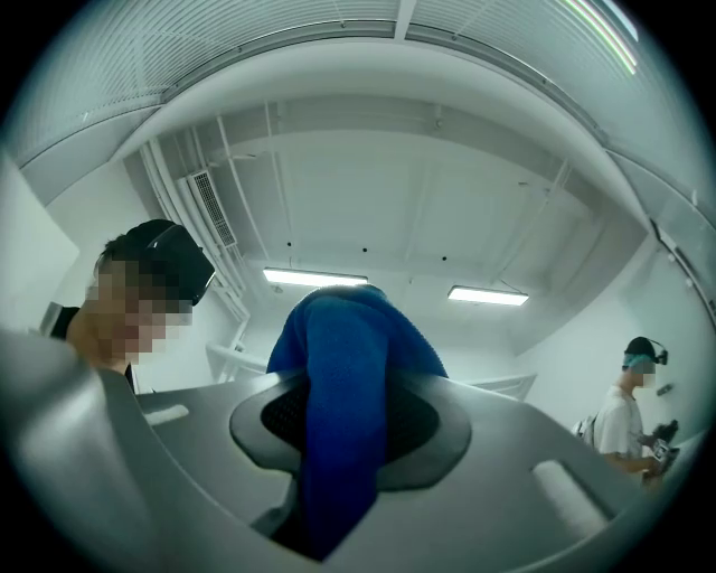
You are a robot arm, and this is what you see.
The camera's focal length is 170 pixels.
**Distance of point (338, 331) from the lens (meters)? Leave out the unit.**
0.090

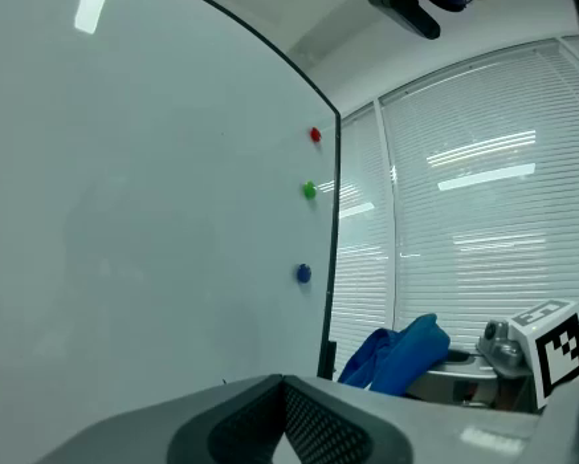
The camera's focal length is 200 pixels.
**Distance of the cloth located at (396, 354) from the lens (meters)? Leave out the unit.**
0.134

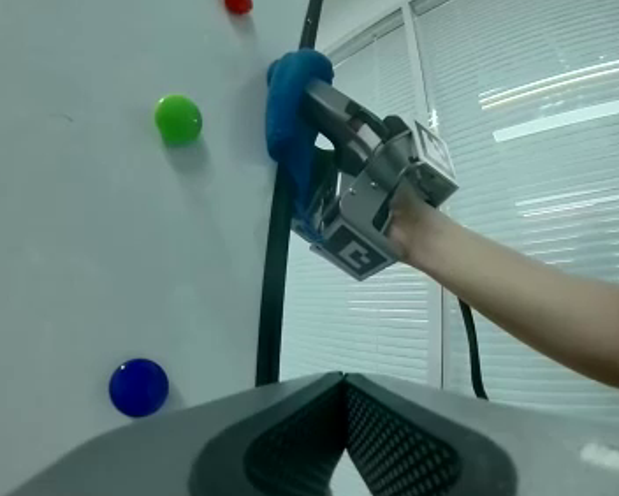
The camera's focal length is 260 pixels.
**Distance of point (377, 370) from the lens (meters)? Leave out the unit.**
0.568

